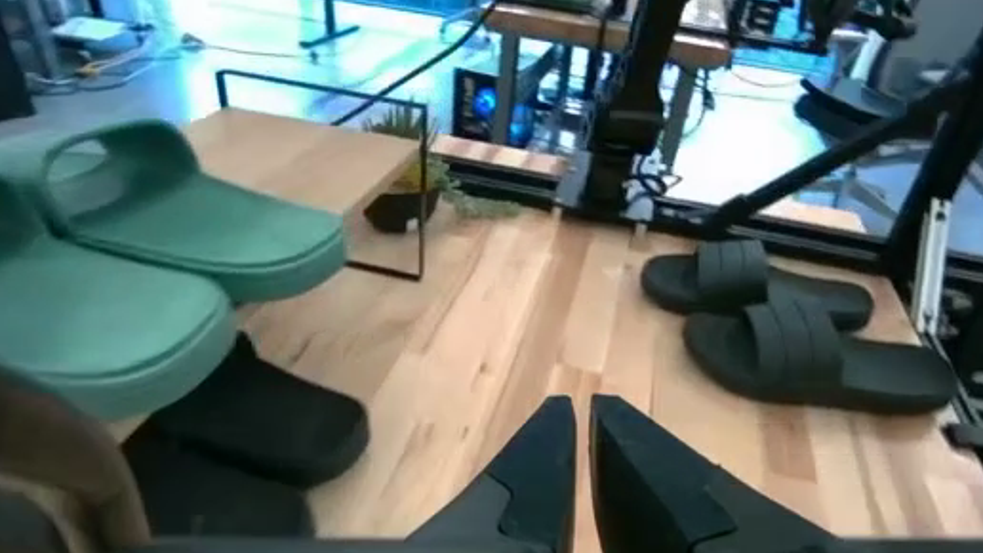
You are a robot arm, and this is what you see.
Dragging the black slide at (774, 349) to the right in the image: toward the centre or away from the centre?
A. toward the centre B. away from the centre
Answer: B.
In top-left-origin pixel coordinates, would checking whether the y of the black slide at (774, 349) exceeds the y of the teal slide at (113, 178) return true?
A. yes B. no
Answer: A.
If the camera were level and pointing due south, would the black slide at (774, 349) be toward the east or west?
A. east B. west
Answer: B.
